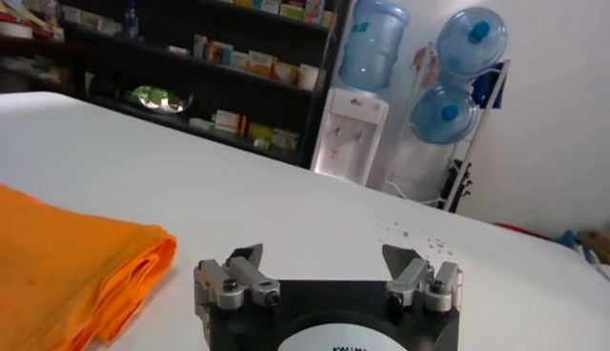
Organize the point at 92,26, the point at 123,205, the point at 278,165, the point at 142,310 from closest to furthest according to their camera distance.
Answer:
the point at 142,310
the point at 123,205
the point at 278,165
the point at 92,26

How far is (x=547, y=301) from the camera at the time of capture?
413 mm

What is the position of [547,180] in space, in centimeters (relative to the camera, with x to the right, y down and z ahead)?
(137.6, 2.3, 178.2)

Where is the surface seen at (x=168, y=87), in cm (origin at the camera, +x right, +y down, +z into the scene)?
(-93.6, -59.5, 207.0)

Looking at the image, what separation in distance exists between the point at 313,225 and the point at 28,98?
0.69 m

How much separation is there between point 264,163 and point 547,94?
1.74m

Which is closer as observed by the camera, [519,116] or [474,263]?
[474,263]

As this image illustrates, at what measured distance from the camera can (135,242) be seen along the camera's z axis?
11.29 inches

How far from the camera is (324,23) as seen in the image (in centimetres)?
166.9

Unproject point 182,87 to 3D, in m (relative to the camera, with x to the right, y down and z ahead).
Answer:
(-0.830, -0.588, 2.047)

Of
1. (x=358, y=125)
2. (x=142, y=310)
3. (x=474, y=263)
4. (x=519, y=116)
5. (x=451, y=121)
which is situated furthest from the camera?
(x=519, y=116)

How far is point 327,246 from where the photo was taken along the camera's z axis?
417mm

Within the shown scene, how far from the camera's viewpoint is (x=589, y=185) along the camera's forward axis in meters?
1.74

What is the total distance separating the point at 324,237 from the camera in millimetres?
433

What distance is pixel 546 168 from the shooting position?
176.2cm

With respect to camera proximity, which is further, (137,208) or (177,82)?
(177,82)

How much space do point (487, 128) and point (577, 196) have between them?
651 mm

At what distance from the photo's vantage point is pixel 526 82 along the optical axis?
164.5cm

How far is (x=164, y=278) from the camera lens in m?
0.30

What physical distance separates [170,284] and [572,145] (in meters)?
2.12

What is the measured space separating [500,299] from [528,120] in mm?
1688

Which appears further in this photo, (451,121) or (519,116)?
(519,116)

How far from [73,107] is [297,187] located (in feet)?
1.80
